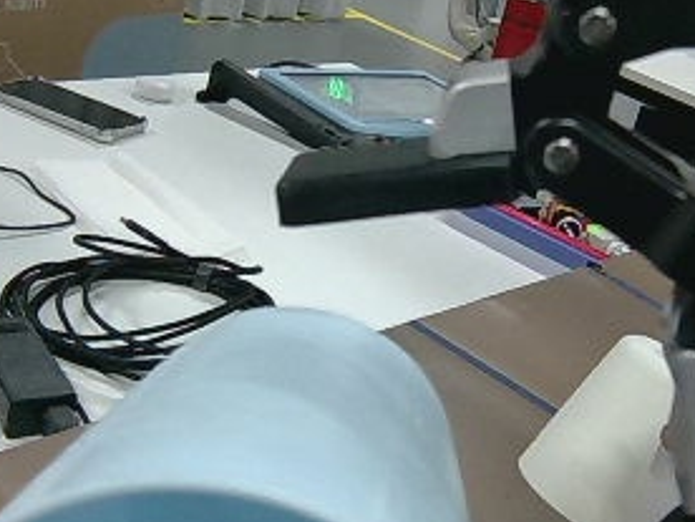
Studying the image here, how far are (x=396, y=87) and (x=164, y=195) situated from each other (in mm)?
508

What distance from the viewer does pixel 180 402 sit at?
16.4 cm

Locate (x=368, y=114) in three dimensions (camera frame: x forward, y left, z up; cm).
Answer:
(144.2, -2.7, 18.0)

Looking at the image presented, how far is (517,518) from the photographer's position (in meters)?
0.680

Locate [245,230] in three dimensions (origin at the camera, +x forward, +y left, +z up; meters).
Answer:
(1.138, 0.098, 0.029)

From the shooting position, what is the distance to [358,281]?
3.587 ft

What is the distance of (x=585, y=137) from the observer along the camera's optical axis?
0.170 m

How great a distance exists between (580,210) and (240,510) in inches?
3.37

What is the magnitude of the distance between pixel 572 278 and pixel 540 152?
33.87 inches

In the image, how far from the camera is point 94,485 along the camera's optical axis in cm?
14.0

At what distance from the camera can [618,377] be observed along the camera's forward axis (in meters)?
0.538

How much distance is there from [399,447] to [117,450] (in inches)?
1.60

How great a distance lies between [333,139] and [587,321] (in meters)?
0.518

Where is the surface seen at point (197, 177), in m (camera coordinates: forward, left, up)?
(1.231, 0.155, 0.087)

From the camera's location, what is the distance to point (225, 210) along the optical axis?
3.842 ft

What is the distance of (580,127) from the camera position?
0.557 ft

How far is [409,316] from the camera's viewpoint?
3.448ft
